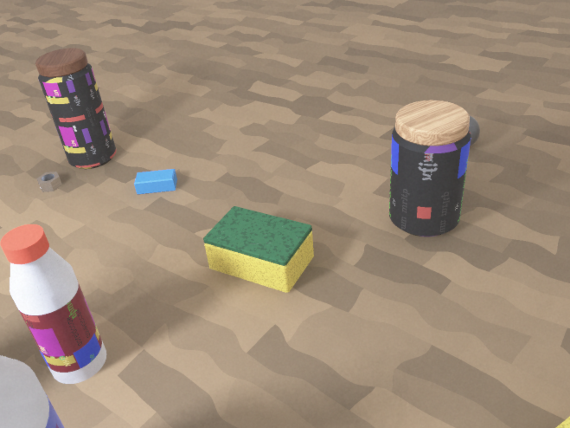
Q: How far is the bottle at (53, 306) from where the picture was taken?
A: The camera is 410 mm from the bottle at (53, 306).
Q: How far is the sponge at (259, 248) from where the picture was taken?
A: The camera is 517 mm from the sponge at (259, 248).
Q: How far is the jar at (76, 107) from where the picture was taken?
A: The camera is 684 mm from the jar at (76, 107).
Q: How far is the block at (156, 181) from where the picture was taken?
A: The camera is 670 mm from the block at (156, 181).
Q: How far is the spot at (49, 77) from where the picture was taken?
A: The camera is 664 mm from the spot at (49, 77).
Q: How far is the spot at (80, 299) from where the picture was taken?
A: The camera is 434 mm from the spot at (80, 299).
